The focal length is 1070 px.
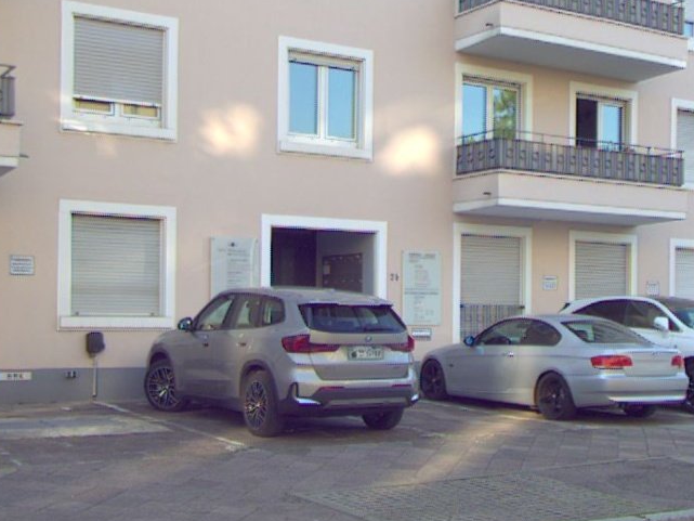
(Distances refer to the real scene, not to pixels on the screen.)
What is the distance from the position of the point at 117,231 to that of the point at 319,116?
3922 mm

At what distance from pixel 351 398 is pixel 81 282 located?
17.1 ft

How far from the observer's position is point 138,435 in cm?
1073

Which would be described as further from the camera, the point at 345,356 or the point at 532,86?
the point at 532,86

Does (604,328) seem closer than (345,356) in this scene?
No

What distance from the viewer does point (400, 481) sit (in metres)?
9.07

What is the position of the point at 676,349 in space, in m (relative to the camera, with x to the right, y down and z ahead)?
(4.41, 1.15, 14.37)

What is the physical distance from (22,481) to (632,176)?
13.5 metres

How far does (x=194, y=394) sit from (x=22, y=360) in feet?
7.74

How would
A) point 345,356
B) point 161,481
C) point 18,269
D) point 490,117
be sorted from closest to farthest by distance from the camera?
point 161,481 < point 345,356 < point 18,269 < point 490,117

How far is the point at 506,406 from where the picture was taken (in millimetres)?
14568

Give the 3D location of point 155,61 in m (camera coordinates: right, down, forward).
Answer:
(-2.80, -2.79, 15.66)

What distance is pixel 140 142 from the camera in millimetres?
15426

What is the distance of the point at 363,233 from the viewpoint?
1760cm

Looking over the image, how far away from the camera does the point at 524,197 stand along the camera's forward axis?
17.7m

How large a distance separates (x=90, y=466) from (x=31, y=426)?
2.17m

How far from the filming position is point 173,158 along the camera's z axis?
51.4 feet

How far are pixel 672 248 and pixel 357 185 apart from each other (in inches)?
300

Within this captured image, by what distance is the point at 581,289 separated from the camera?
1782cm

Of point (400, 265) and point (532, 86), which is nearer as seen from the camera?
point (400, 265)

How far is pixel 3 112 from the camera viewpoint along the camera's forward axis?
13.2 meters

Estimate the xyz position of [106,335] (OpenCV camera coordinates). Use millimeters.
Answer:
(-3418, 1026, 15067)

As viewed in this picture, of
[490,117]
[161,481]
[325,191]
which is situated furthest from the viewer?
[490,117]
